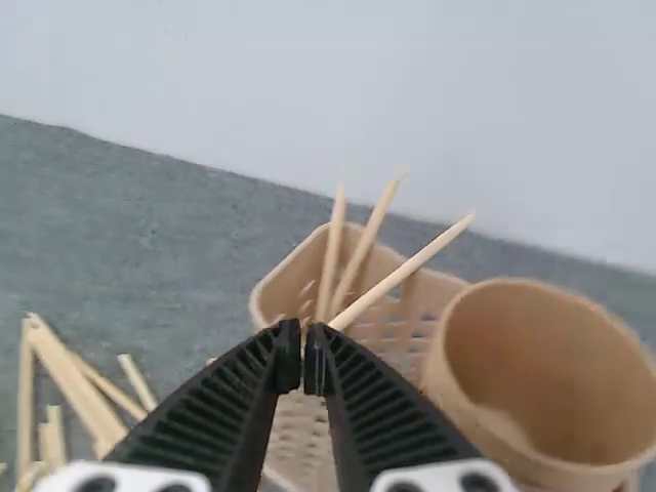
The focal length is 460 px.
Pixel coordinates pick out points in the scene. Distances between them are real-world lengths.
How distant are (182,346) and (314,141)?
22.4cm

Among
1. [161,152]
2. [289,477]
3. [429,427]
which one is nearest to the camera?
[429,427]

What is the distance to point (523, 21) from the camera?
0.342 m

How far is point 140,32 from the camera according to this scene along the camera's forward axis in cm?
40.9

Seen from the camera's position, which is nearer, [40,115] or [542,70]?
[542,70]

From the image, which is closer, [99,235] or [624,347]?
[624,347]

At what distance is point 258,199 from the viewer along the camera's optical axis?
44.1 centimetres

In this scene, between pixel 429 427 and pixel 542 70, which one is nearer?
pixel 429 427

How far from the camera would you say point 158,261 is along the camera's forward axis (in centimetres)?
38.0

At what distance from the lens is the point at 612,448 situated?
0.523 ft

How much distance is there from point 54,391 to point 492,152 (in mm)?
384

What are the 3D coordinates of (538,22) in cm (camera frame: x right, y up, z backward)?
(15.6, 16.0, -34.0)

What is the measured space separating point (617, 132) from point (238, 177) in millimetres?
332

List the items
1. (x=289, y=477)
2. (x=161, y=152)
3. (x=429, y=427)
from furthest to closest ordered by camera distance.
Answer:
(x=161, y=152) > (x=289, y=477) > (x=429, y=427)

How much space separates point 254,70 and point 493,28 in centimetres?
19.7

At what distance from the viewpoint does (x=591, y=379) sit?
175 millimetres

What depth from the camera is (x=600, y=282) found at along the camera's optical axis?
1.377 ft

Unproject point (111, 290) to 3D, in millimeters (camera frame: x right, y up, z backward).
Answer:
(-163, -37, -358)

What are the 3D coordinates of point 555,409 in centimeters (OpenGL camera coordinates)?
(9.3, -6.7, -18.8)

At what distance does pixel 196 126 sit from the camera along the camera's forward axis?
1.521 ft

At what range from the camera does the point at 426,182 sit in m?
0.448

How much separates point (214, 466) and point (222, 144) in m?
0.421

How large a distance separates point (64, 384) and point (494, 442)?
0.914ft
